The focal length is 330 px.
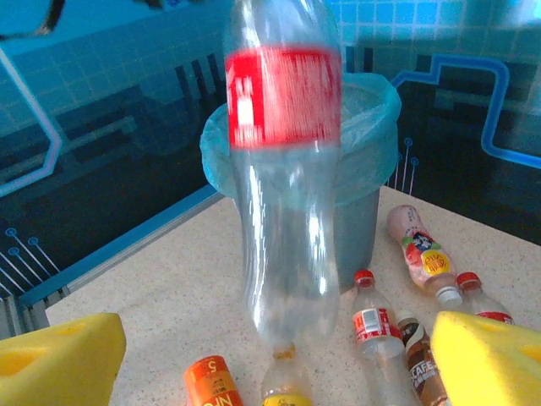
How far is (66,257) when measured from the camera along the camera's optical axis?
0.73 metres

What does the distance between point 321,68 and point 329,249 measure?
0.10 metres

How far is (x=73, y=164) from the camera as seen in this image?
2.193 feet

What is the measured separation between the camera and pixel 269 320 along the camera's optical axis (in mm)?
198

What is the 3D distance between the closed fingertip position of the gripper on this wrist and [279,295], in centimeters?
10.4

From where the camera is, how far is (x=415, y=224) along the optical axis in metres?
0.57

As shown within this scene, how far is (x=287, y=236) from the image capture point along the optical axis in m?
0.19

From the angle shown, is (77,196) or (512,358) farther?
(77,196)

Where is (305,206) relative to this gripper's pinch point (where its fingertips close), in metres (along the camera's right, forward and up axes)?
(0.017, 0.090, 0.034)

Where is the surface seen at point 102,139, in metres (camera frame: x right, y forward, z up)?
(-0.354, 0.688, 0.141)

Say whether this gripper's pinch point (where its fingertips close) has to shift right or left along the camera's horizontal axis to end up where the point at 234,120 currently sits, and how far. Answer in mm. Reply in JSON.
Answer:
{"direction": "left", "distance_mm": 21}

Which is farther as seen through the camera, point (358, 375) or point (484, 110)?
point (484, 110)

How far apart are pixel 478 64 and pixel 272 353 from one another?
537 millimetres

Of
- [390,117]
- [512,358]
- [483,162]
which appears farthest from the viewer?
[483,162]

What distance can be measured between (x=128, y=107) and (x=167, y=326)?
0.45m

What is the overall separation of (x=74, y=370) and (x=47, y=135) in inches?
27.19

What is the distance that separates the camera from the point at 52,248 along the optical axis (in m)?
0.70

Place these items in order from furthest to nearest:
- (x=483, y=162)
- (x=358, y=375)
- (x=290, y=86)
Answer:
(x=483, y=162) > (x=358, y=375) > (x=290, y=86)

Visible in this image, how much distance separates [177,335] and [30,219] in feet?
1.29

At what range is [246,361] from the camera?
491mm

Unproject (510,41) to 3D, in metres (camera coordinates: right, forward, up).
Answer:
(0.333, 0.456, 0.229)

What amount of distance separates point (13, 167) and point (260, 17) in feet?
2.12

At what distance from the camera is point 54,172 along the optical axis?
2.139ft

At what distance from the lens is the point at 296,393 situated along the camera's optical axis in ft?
1.29

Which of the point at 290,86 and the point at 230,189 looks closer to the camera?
the point at 290,86

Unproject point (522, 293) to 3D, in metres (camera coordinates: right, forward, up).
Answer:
(0.386, 0.503, -0.133)

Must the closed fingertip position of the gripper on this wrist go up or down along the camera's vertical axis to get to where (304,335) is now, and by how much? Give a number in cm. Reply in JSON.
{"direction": "down", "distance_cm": 4.3}
